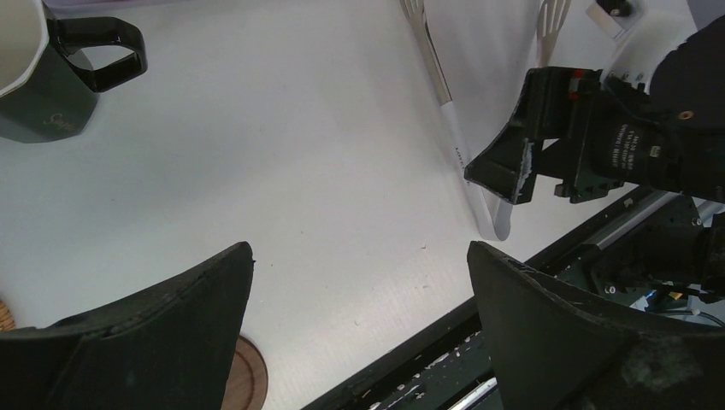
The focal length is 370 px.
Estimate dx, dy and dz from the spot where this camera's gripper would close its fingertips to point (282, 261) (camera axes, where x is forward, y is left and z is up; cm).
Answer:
(16.5, 6.8, -3.0)

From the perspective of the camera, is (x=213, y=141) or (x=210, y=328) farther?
(x=213, y=141)

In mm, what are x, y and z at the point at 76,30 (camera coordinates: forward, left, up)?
(191, 151, 93)

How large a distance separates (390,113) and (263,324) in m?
0.22

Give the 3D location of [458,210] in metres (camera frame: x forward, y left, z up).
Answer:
(0.372, -0.095, -0.004)

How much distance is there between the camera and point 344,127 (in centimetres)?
33.9

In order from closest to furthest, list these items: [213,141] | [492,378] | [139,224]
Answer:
[139,224], [213,141], [492,378]

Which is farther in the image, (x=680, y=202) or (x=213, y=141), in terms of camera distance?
(x=680, y=202)

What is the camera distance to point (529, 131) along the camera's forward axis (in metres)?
0.26

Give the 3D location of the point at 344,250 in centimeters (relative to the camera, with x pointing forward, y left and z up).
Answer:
(33.2, 1.7, -4.0)

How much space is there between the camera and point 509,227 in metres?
0.37

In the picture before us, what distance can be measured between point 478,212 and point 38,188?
372 mm

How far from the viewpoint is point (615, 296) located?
41.9 cm

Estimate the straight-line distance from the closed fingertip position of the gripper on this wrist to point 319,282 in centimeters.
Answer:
18.4

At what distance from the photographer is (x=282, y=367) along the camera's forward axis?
1.013 feet

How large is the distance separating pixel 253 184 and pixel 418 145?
161mm

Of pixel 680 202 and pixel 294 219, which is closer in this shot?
pixel 294 219

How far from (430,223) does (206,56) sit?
24.9cm

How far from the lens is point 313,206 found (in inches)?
12.82

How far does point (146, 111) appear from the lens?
0.946ft

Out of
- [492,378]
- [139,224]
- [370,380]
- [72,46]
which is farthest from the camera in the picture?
[492,378]

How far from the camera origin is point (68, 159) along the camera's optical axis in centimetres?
27.0

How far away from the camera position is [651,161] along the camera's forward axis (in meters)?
0.23

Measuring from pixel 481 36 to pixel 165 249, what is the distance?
0.37 metres

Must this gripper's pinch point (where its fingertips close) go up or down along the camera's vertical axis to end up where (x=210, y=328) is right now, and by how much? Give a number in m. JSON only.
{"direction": "down", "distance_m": 0.018}

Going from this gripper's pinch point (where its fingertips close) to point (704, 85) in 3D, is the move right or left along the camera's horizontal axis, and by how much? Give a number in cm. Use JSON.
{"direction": "right", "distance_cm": 15.5}

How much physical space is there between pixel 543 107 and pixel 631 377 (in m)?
0.23
